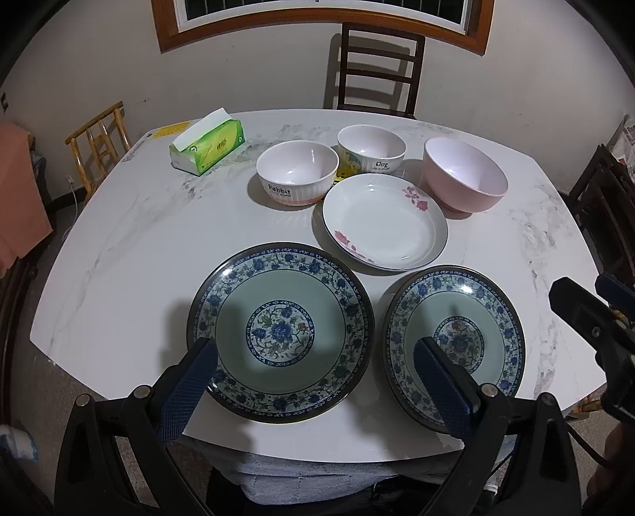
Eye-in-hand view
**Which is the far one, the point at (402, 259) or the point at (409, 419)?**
The point at (402, 259)

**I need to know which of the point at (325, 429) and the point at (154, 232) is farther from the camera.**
The point at (154, 232)

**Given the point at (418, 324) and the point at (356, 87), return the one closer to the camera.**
The point at (418, 324)

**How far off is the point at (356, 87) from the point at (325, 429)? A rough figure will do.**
Approximately 1260 mm

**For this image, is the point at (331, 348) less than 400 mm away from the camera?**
Yes

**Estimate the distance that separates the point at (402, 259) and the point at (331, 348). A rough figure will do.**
Approximately 145 mm

